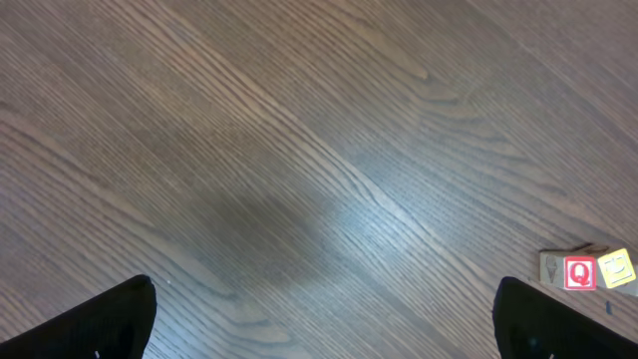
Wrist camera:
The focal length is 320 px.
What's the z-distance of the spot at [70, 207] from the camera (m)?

I'd say 0.294 m.

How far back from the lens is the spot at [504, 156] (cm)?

It's 32.7 cm away.

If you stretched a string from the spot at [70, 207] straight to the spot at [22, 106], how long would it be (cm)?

Around 10.5 cm.

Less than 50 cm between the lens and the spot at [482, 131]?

Yes.

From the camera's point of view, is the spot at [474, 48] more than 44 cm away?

No.

